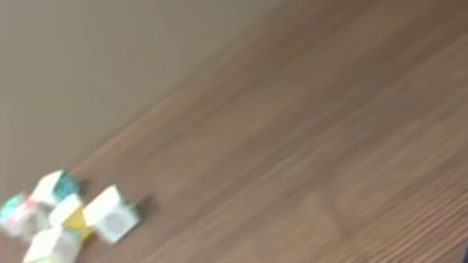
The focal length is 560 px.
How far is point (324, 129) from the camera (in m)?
0.418
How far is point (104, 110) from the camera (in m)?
0.647
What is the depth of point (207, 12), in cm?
63.4
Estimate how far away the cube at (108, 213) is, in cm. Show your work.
True size ≈ 4.0 cm
Edge pixels: (94, 198), (126, 232)
Size in pixels = √((126 − 94)² + (232 − 198)²) = 47 px
Distance = focal length × true size / size in pixels = 560 × 4.0 / 47 = 47.7 cm
